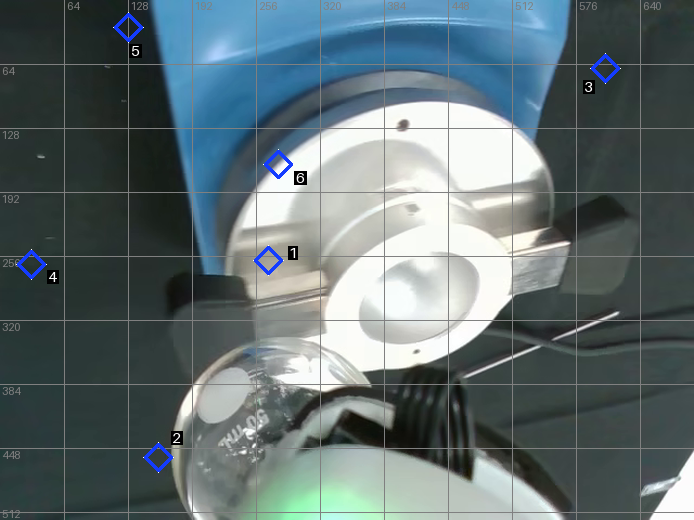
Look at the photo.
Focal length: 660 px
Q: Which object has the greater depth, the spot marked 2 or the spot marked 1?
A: the spot marked 2
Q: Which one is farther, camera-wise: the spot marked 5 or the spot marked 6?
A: the spot marked 5
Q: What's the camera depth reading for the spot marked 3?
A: roughly 36.2 cm
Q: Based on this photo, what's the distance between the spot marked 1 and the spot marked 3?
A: roughly 22.3 cm
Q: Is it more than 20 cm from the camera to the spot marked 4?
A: yes
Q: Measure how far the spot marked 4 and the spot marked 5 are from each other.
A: roughly 13.8 cm
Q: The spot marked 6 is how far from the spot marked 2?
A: roughly 32.3 cm
